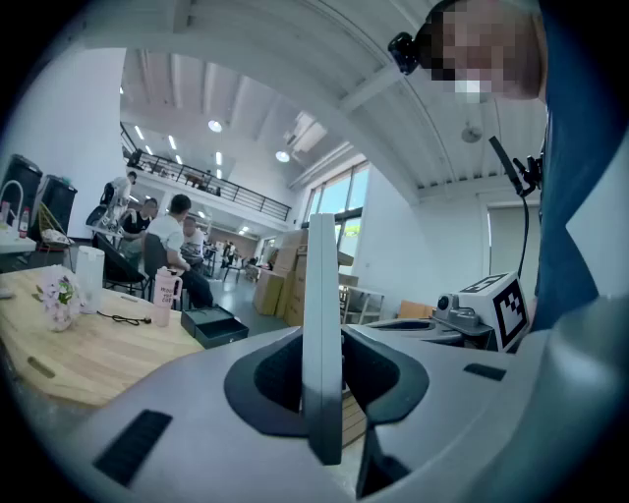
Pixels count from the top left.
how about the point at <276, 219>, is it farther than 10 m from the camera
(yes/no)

no

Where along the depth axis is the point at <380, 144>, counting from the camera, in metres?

1.52 m.

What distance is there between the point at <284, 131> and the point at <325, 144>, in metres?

Just about 1.70 m.

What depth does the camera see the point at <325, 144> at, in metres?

Roughly 4.61 m from the viewpoint.

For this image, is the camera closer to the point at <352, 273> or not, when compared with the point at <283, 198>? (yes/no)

yes

